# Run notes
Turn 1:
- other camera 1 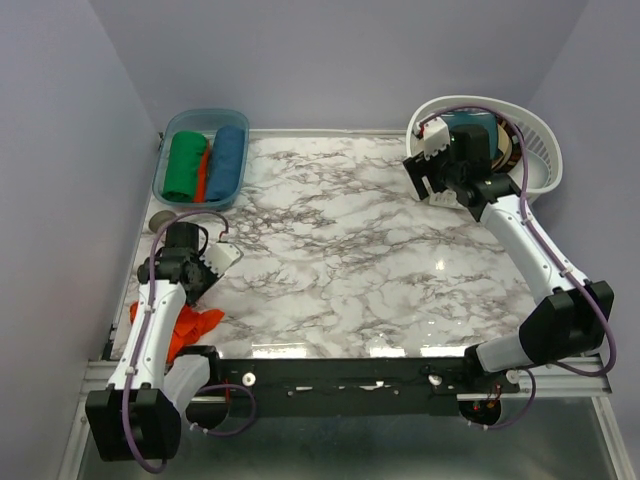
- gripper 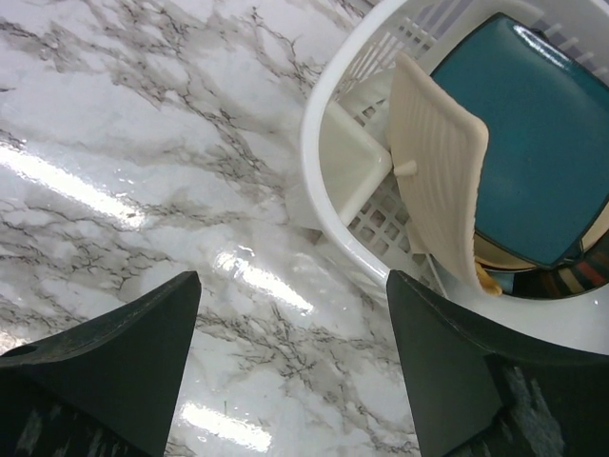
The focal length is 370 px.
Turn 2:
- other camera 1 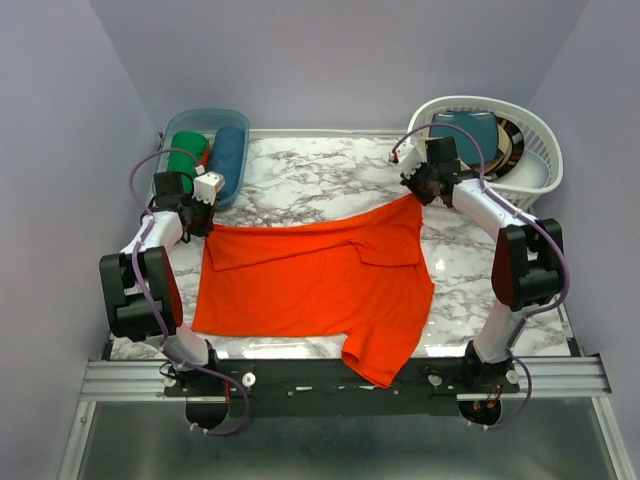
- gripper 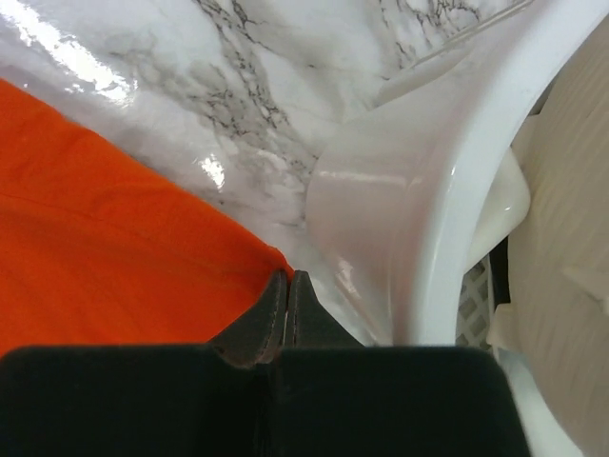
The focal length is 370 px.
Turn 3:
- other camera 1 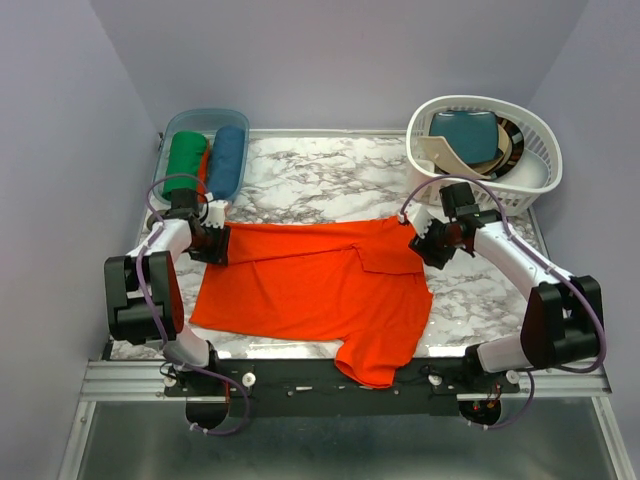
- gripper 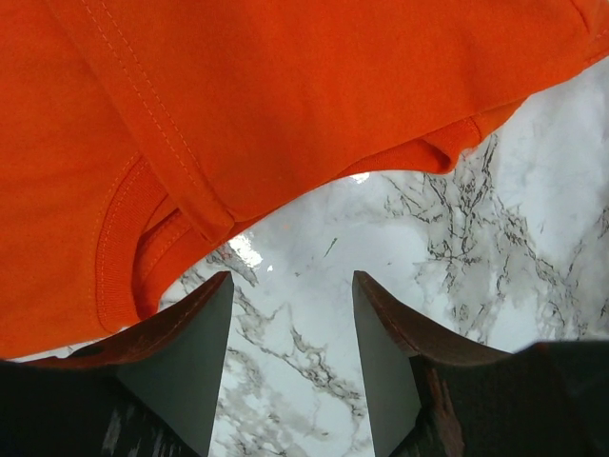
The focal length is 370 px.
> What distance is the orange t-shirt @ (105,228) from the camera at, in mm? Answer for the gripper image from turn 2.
167
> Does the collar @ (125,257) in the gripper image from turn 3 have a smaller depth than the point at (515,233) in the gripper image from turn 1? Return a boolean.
True
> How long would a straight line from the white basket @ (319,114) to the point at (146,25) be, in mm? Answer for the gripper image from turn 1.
246
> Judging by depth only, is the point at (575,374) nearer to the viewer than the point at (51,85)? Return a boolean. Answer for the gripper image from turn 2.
True
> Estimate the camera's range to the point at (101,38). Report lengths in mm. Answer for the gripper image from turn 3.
147
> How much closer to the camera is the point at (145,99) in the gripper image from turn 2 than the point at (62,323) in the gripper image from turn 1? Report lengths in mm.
121
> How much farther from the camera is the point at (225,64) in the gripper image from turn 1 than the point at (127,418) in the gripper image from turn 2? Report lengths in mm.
347
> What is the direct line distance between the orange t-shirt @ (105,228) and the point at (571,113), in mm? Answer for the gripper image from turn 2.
196
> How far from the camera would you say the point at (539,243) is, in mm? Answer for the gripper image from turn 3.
233
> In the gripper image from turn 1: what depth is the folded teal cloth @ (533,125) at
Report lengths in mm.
312
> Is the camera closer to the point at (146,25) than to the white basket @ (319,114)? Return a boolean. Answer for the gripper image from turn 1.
False
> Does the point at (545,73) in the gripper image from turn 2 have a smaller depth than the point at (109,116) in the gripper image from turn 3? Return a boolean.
True
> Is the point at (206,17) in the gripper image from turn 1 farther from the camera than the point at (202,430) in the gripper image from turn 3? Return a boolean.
True
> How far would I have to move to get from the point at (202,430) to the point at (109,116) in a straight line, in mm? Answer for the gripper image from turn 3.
135
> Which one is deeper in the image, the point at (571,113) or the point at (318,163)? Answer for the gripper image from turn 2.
point at (318,163)
